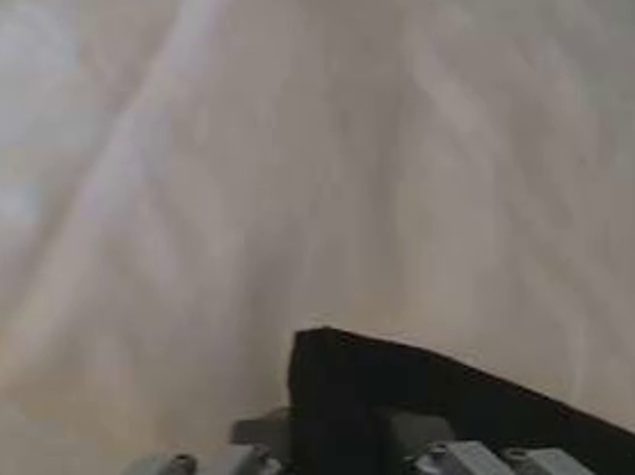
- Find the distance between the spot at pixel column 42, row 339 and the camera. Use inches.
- The camera is 7.1in from the spot at pixel column 42, row 339.
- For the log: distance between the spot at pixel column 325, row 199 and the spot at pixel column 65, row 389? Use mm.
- roughly 120mm
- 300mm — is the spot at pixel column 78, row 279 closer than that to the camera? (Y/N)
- Y
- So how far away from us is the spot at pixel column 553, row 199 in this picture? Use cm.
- About 39.6cm.
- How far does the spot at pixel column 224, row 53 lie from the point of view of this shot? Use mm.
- I'd say 287mm.
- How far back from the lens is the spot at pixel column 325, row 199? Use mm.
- Its depth is about 276mm.
